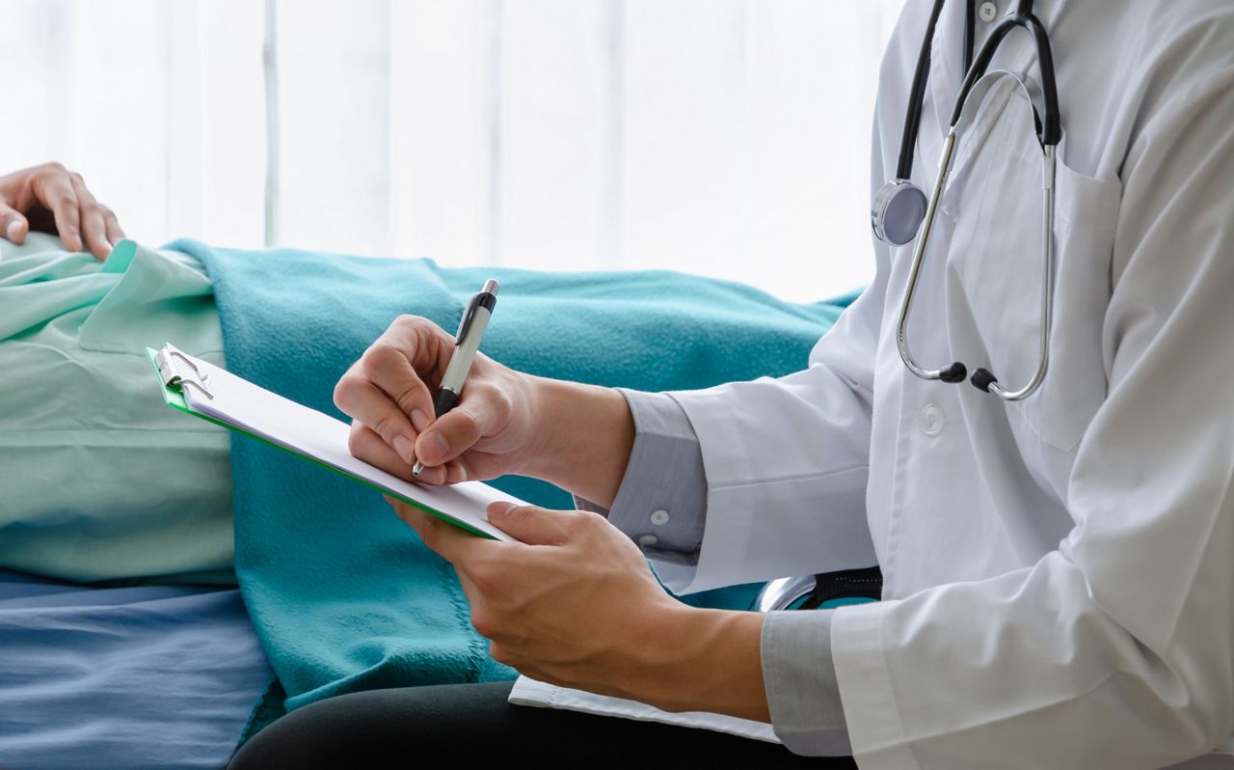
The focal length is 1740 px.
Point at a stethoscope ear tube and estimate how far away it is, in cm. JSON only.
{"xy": [924, 243], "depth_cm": 125.8}
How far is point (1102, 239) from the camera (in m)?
1.144
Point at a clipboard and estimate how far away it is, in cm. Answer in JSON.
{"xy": [308, 435], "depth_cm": 123.7}
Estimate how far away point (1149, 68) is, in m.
1.125
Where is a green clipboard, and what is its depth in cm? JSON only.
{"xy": [179, 403], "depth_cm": 114.0}
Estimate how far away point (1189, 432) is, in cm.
106.7
